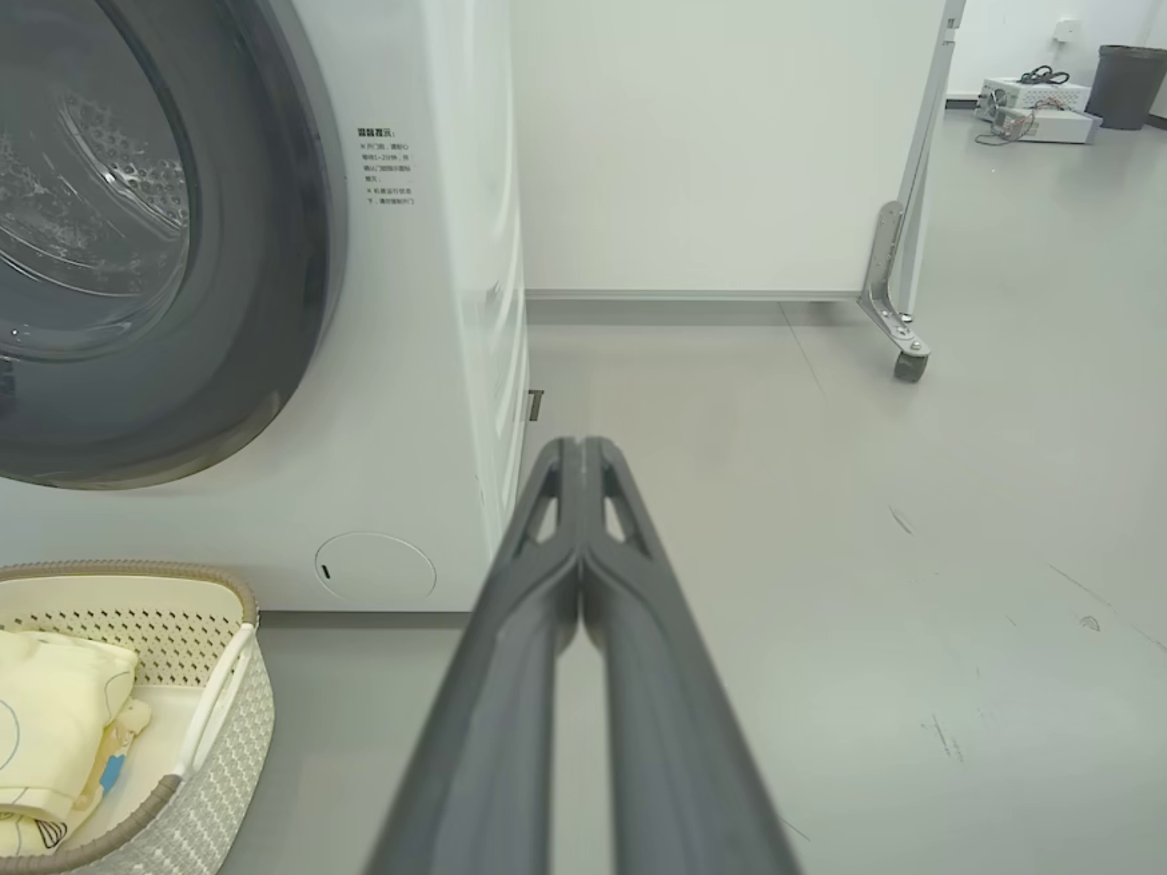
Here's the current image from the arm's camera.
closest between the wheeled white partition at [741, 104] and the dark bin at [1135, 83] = wheeled white partition
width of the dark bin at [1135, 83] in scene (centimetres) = 22.3
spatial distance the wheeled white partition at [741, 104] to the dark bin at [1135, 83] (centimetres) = 237.0
